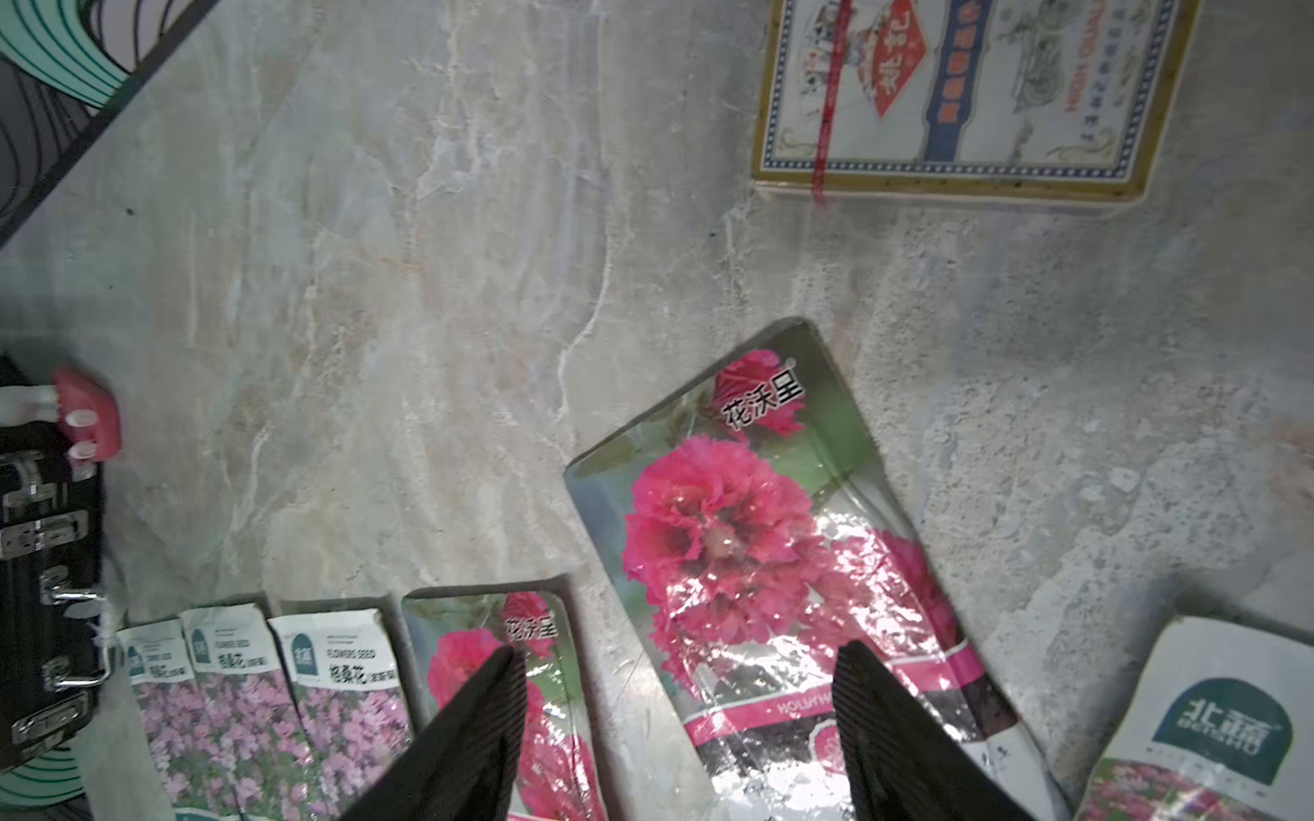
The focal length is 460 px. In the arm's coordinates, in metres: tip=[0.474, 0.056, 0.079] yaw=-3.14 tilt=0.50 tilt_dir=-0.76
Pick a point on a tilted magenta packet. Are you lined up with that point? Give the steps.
Tilted magenta packet: pixel (766, 570)
Spot straight below the gripper: (746, 532)
Offset right in the picture: about 0.007 m
Offset up in the picture: about -0.012 m
Picture right, in the arm's axes = (cos(yaw), sin(yaw)) = (cos(-3.14), sin(-3.14)) = (-1.000, -0.002)
Picture up, in the arm's axes = (-sin(yaw), cos(yaw)) = (0.002, -1.000)
Move = offset right * picture right + offset up * picture up = 0.007 * (-1.000, -0.002) + (-0.012) * (0.002, -1.000) = (-0.007, 0.012) m
Goal = tip + move = (0.474, 0.056) + (-0.007, 0.012) = (0.467, 0.068) m
Distance to move = sqrt((-0.007)^2 + 0.012^2) = 0.014 m
Lined up (within 0.02 m)? 0.014 < 0.02, so yes
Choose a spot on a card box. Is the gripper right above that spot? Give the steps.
Card box: pixel (959, 91)
Spot straight below the gripper: (746, 532)
Offset right in the picture: about 0.053 m
Offset up in the picture: about 0.122 m
Picture right, in the arm's axes = (cos(yaw), sin(yaw)) = (cos(-3.14), sin(-3.14)) = (-1.000, -0.002)
Picture up, in the arm's axes = (-sin(yaw), cos(yaw)) = (0.002, -1.000)
Move = offset right * picture right + offset up * picture up = 0.053 * (-1.000, -0.002) + 0.122 * (0.002, -1.000) = (-0.053, -0.122) m
Goal = tip + move = (0.474, 0.056) + (-0.053, -0.122) = (0.421, -0.066) m
Distance to move = sqrt((-0.053)^2 + (-0.122)^2) = 0.133 m
Lined up (within 0.02 m)? 0.133 >= 0.02, so no
